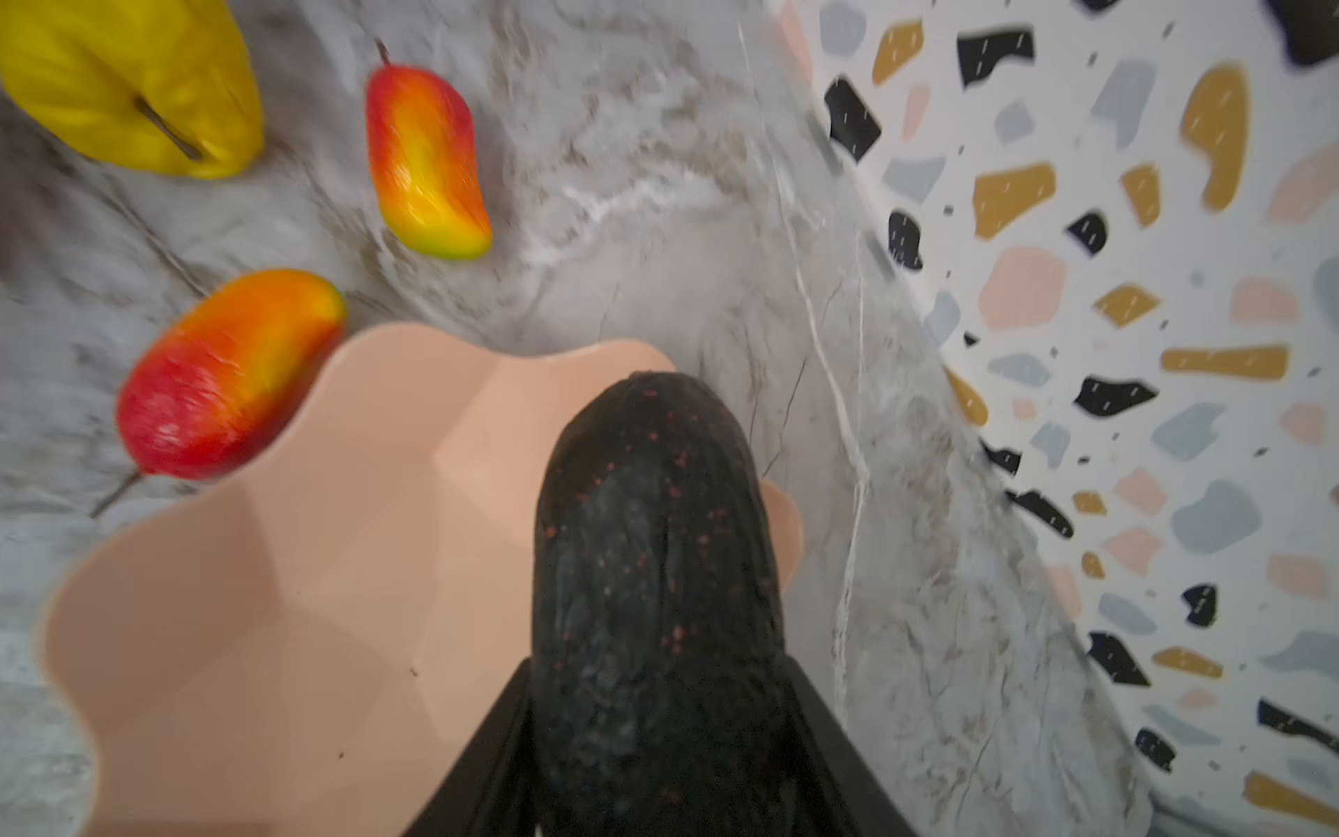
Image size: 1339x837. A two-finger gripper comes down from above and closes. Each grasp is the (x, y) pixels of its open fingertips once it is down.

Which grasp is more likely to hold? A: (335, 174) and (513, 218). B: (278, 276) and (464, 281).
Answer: A

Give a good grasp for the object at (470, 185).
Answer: [[345, 185], [497, 189]]

